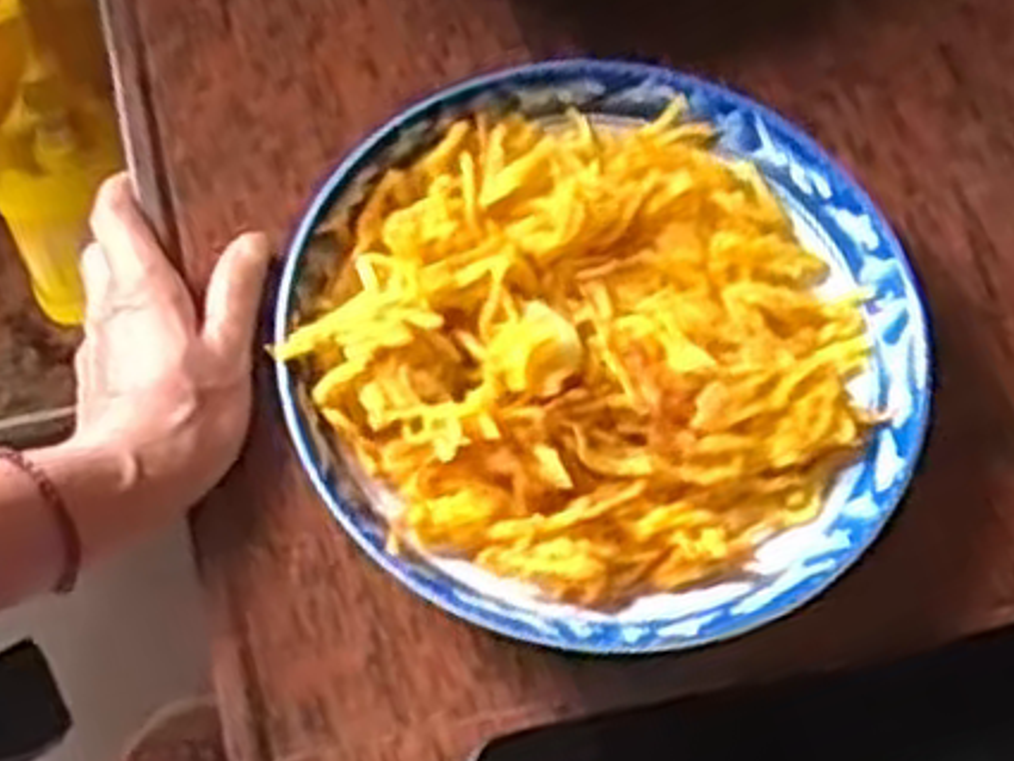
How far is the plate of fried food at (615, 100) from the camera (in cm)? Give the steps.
Endpoints: (270, 349), (934, 349)
Actual size ≈ 22.9 cm
Size in pixels = 934 - 270 = 664 px
Focal length ≈ 1600 px
Depth = focal length × actual size / size in pixels = 1600 × 22.9 / 664 = 55.2 cm
